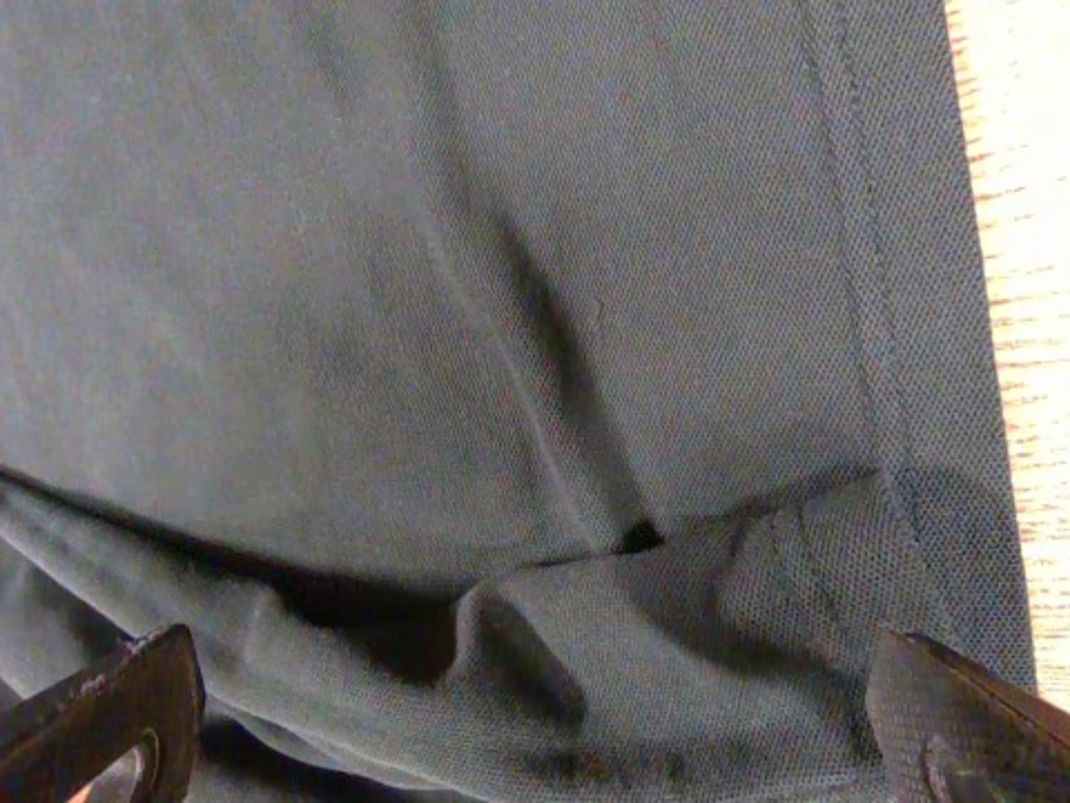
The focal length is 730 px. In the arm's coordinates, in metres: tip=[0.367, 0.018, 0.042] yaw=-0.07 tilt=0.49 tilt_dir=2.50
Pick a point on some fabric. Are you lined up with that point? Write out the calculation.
Fabric: at (417, 326)
Going straight down, the gripper lands at: (662, 537)
Offset right in the picture ≈ -0.058 m
Offset up in the picture ≈ 0.039 m
Picture right, in the arm's axes = (cos(yaw), sin(yaw)) = (cos(-0.07), sin(-0.07)) = (0.998, -0.070)
Picture up, in the arm's axes = (-sin(yaw), cos(yaw)) = (0.070, 0.998)
Move = offset right · picture right + offset up · picture up = -0.058 · (0.998, -0.070) + 0.039 · (0.070, 0.998) = (-0.055, 0.043) m
New position = tip + move = (0.367, 0.018) + (-0.055, 0.043) = (0.312, 0.061) m
Length of the move = √((-0.055)² + 0.043²) = 0.070 m
Lined up (within 0.02 m)? 0.070 ≥ 0.02, so no
